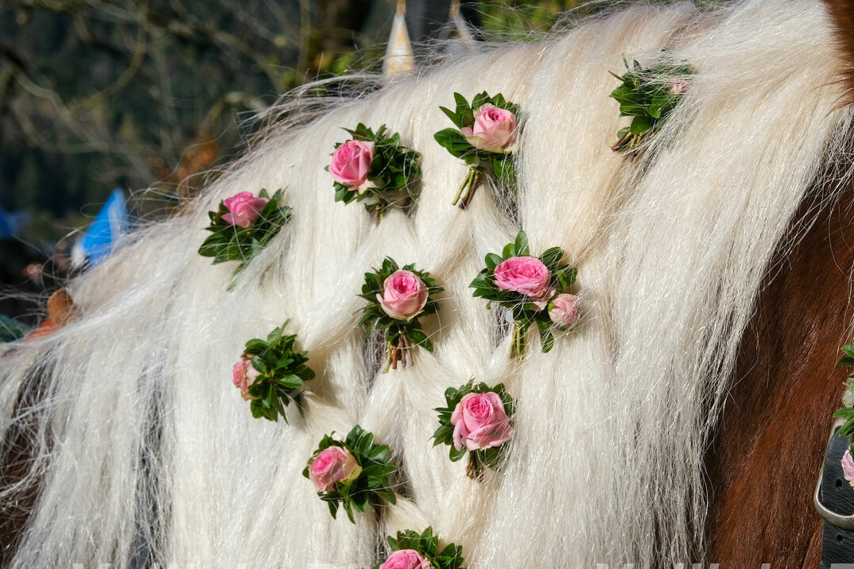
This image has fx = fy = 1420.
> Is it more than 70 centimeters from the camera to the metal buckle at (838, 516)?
yes
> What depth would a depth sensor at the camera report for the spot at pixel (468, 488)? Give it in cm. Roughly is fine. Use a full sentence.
From the viewpoint of this photo, the spot at pixel (468, 488) is 96 centimeters away.
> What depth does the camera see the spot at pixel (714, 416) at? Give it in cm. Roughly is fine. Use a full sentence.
The range from the camera to the spot at pixel (714, 416) is 95 centimeters.
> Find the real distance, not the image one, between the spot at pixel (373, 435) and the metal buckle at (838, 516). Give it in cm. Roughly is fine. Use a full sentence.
The distance from the spot at pixel (373, 435) to the metal buckle at (838, 516) is 32 centimeters.
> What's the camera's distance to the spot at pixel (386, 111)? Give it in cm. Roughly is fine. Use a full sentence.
The spot at pixel (386, 111) sits 107 centimeters from the camera.
